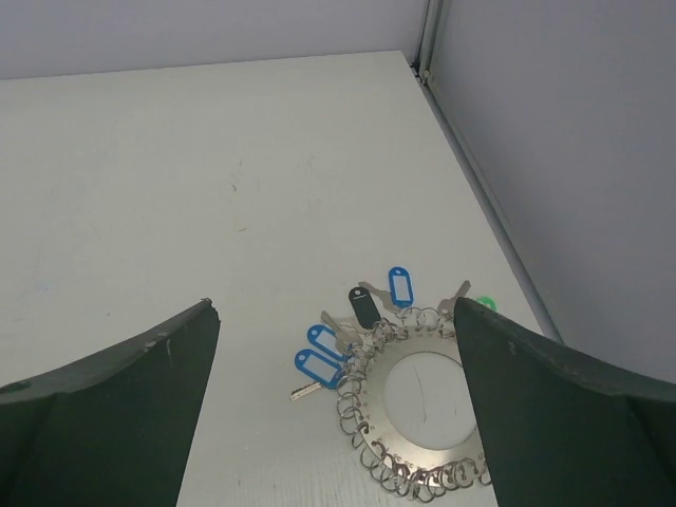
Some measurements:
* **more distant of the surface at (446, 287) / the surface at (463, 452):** The surface at (446, 287).
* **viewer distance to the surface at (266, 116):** 57.2 centimetres.
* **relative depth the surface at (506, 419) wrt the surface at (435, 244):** -34.9 centimetres.
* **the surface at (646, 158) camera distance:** 33.6 centimetres.
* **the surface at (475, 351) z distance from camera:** 12.7 centimetres.
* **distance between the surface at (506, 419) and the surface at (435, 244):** 35.9 centimetres.
